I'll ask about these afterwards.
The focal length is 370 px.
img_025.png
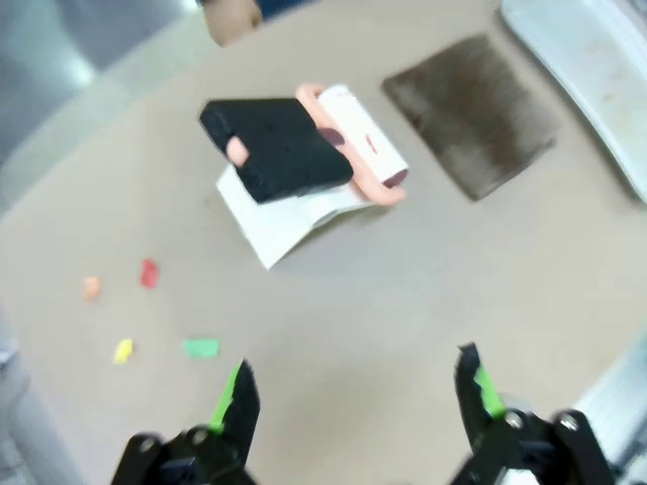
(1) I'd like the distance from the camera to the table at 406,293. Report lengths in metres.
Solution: approx. 0.35 metres
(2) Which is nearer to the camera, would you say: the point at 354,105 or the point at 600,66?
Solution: the point at 354,105
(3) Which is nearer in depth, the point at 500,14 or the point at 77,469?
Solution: the point at 77,469
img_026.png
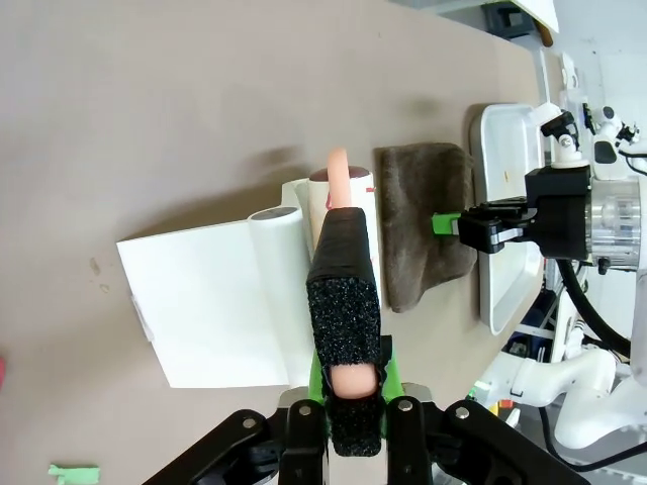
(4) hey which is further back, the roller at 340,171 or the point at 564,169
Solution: the point at 564,169
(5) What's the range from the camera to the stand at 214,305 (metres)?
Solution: approx. 0.19 metres
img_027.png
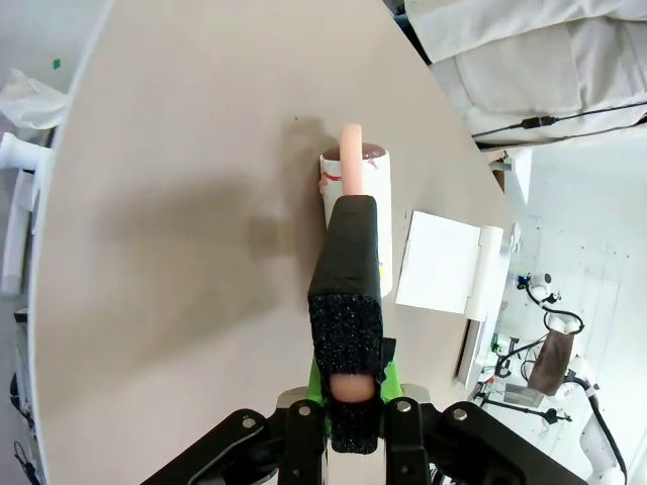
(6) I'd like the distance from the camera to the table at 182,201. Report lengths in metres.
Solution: approx. 0.17 metres
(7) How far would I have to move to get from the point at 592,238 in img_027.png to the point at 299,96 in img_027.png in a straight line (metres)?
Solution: approx. 3.89 metres
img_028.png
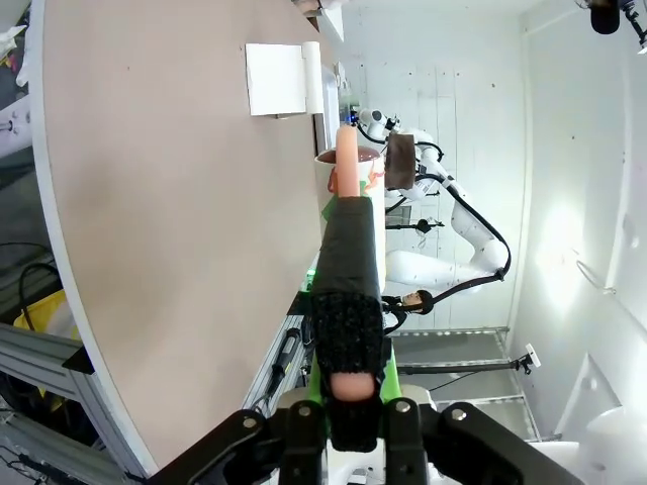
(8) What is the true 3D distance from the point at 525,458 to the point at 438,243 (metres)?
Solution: approx. 4.03 metres
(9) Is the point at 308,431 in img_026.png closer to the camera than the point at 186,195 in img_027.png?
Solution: yes
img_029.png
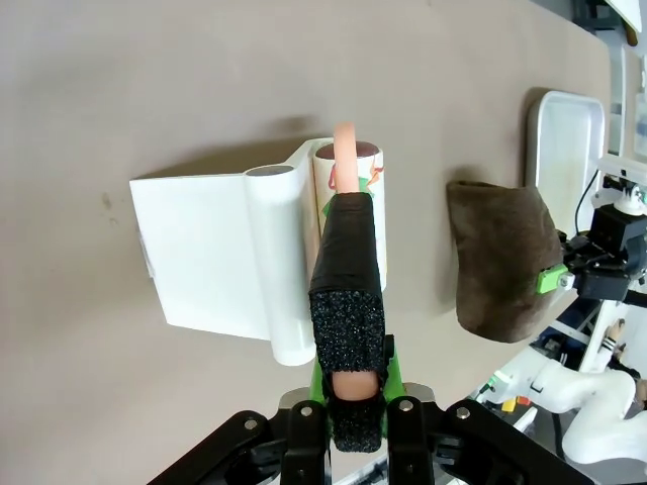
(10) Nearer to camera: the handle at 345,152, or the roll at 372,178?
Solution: the handle
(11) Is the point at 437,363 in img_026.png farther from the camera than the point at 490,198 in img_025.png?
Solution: yes
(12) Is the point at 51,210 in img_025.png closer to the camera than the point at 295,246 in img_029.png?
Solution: no
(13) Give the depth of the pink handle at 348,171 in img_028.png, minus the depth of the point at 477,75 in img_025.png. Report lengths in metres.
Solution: -0.21 metres
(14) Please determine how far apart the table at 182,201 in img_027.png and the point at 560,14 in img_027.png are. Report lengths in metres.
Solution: approx. 0.58 metres
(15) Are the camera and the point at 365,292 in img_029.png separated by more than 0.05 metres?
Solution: yes
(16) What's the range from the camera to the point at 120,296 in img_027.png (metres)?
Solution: approx. 0.15 metres
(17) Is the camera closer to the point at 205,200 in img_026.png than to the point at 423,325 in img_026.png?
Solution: yes
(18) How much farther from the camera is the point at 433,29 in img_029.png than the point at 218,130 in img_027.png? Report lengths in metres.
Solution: 0.10 metres
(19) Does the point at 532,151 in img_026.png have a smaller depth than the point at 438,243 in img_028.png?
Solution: yes
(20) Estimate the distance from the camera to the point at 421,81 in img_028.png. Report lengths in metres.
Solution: approx. 3.57 metres
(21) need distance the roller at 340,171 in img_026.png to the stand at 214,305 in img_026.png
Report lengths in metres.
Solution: approx. 0.10 metres
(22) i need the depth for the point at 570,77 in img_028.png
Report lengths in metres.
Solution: approx. 2.33 metres
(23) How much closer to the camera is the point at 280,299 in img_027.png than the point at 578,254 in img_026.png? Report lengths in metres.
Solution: 0.04 metres
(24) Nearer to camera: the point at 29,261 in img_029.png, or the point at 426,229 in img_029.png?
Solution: the point at 29,261 in img_029.png
